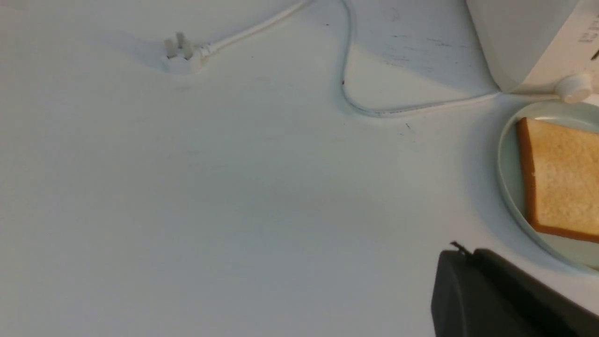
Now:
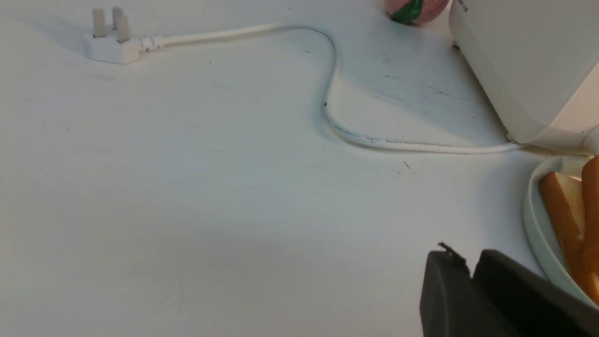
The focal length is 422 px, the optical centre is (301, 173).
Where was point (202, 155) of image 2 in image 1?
[259, 144]
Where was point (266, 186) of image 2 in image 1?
[304, 162]
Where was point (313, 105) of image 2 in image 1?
[334, 83]
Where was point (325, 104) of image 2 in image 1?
[342, 82]
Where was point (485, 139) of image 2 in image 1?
[478, 86]
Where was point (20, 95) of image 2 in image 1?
[135, 117]
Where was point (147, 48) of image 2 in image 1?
[205, 56]
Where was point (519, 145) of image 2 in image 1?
[504, 93]
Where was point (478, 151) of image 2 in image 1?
[468, 103]
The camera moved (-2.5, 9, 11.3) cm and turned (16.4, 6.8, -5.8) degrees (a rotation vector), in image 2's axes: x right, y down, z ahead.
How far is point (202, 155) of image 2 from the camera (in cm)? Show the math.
In image 1: (259, 144)
Lens distortion: small
Without the rotation = (259, 144) rotated by (-16.4, -6.8, 5.8) degrees = (203, 260)
Shift in y = 260 - 155 = 105 px
Pixels from centre = 260 - 173 = 87 px
Depth = (focal length * move down - pixels from centre * move ahead) / shift = (422 * 9 - 87 * 11.3) / 105 = (3798 - 983.1) / 105 = 2814.9 / 105 = 26.8 cm
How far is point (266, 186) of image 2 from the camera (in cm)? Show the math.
In image 1: (304, 162)
Lens distortion: small
Without the rotation = (304, 162) rotated by (-16.4, -6.8, 5.8) degrees = (248, 283)
Shift in y = 283 - 186 = 97 px
Pixels from centre = 283 - 173 = 110 px
Depth = (focal length * move down - pixels from centre * move ahead) / shift = (422 * 9 - 110 * 11.3) / 97 = (3798 - 1243) / 97 = 2555 / 97 = 26.3 cm
